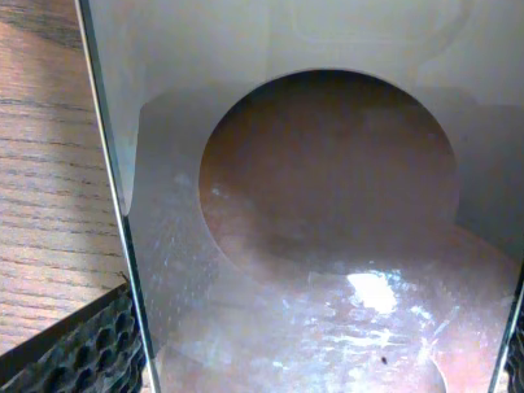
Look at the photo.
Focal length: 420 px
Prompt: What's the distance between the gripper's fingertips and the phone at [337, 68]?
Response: It measures 55 millimeters.

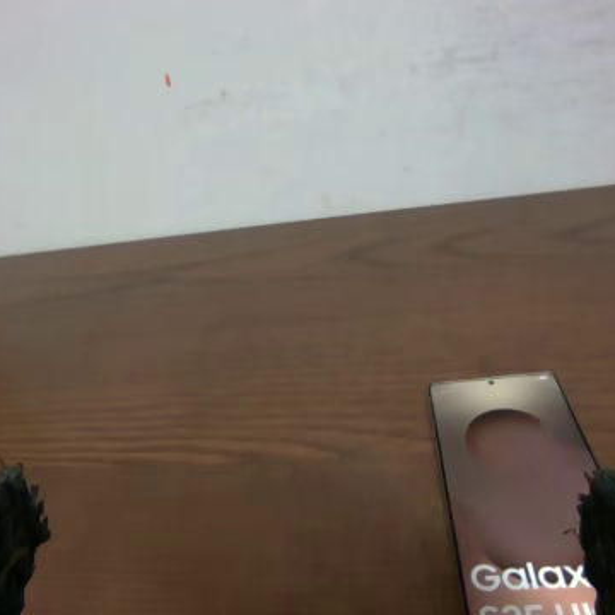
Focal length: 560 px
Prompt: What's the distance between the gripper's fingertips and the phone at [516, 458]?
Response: It measures 237 millimeters.

